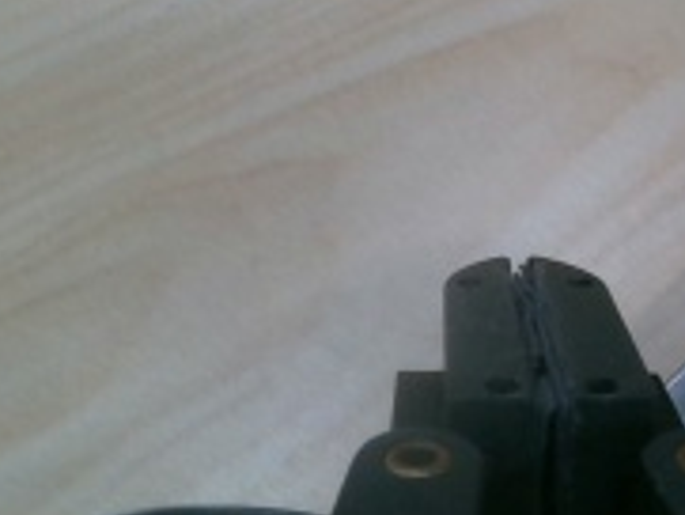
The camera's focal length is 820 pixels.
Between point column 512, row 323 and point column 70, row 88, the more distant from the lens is point column 70, row 88.
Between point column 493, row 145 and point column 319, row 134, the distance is 28mm.
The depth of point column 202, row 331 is 123mm.
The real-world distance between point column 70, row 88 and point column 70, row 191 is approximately 19mm.
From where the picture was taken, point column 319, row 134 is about 134mm away.
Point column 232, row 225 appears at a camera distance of 129mm.
